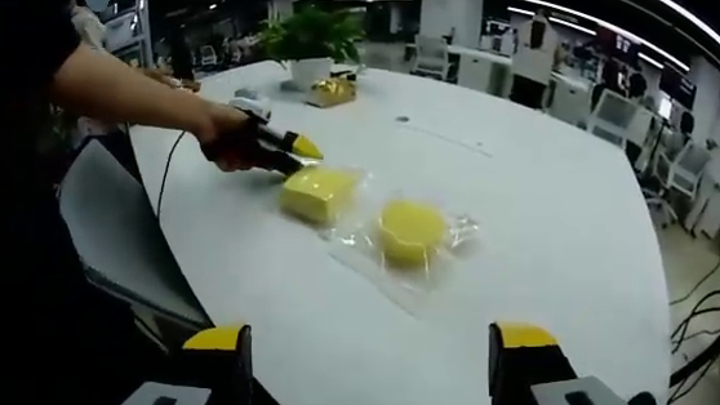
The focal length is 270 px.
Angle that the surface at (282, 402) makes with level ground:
0 deg
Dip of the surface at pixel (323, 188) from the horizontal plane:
1 deg
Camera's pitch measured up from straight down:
52 deg
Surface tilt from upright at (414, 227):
81 deg
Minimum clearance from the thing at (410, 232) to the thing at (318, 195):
62 millimeters
